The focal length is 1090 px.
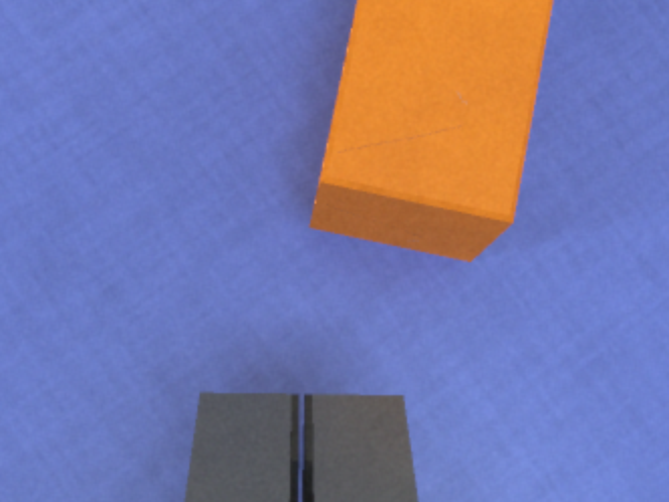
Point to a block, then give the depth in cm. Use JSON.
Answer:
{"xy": [440, 73], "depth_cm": 17.6}

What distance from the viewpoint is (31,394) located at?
7.71 inches

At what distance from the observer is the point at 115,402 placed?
19.7 centimetres

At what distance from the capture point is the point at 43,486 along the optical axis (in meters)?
0.193

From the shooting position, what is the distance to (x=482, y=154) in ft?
0.570

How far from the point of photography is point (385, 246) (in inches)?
8.11

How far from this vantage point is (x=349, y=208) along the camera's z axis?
0.184 meters

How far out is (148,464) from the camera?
195mm
